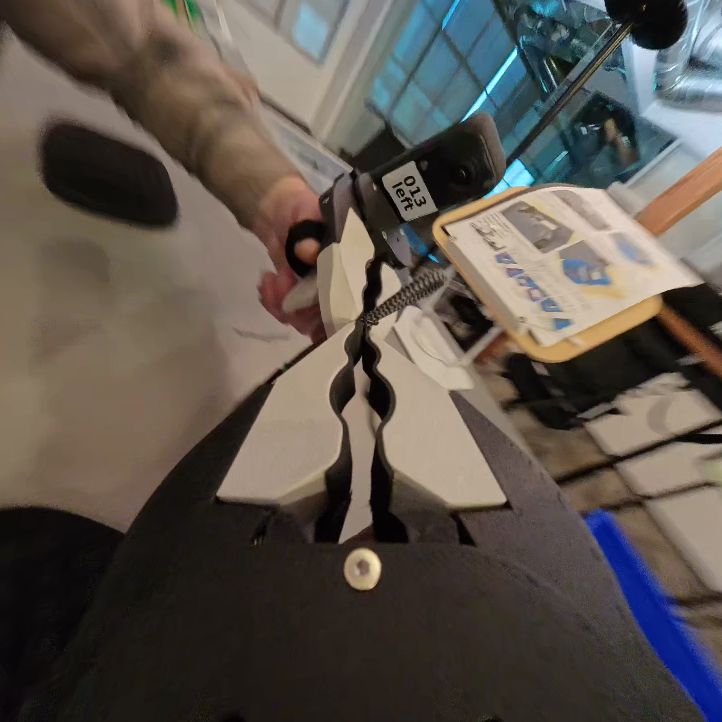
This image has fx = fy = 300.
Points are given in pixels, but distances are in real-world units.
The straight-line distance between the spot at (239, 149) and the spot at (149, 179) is 0.213 m.
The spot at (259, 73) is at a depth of 4.151 m.
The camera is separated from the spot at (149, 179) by 0.390 m.
